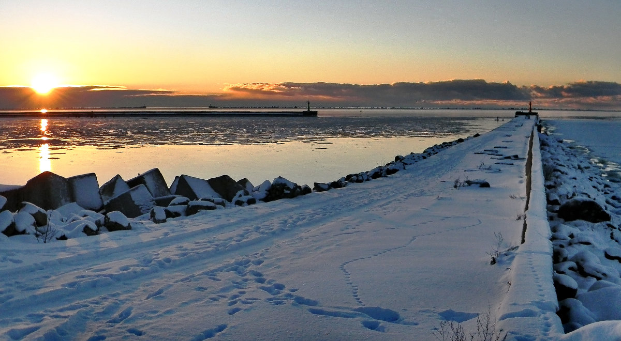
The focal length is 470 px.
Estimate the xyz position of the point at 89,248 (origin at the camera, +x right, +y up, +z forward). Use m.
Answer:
(-2.45, -0.87, 5.26)

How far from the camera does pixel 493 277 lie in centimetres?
421

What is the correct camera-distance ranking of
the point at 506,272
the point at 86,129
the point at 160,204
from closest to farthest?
the point at 506,272, the point at 160,204, the point at 86,129

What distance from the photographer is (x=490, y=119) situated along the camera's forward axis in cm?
7344

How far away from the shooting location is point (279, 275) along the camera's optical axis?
4461 mm

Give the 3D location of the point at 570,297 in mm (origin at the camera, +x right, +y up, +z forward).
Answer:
(2101, -1029, 3844)

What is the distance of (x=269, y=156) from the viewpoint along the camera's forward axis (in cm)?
1898

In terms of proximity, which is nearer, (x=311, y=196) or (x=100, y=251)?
(x=100, y=251)

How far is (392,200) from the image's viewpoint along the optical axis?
335 inches

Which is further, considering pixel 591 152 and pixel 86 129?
pixel 86 129

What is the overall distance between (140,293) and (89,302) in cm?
39

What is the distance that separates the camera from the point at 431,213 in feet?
23.7

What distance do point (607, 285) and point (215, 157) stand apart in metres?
16.1

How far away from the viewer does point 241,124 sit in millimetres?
47562

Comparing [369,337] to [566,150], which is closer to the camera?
[369,337]

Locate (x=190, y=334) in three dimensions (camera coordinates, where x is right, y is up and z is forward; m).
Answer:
(-0.82, -1.12, 3.24)

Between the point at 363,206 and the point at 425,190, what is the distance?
7.19 feet

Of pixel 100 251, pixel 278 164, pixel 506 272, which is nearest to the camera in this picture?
pixel 506 272

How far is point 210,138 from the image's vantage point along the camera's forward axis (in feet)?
92.4

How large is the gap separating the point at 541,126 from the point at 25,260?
4633cm

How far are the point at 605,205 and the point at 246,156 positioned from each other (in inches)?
513

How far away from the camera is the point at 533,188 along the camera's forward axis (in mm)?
8383

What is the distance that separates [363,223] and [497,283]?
270 cm
